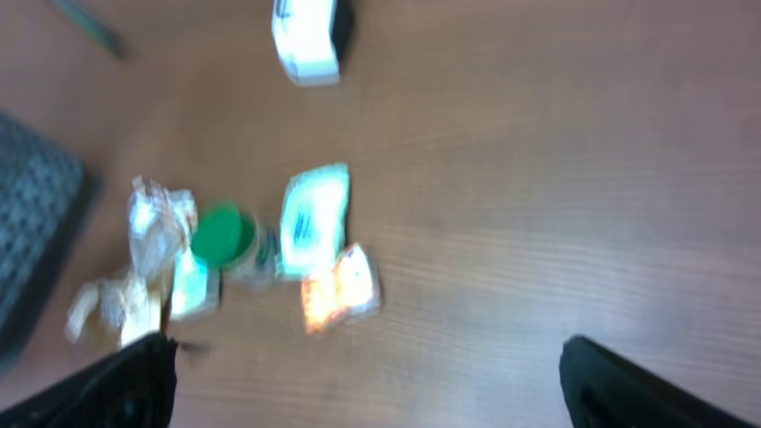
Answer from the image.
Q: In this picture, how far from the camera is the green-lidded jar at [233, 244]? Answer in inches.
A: Looks like 14.6 inches.
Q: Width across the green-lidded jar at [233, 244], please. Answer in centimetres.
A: Close to 8.5 centimetres.
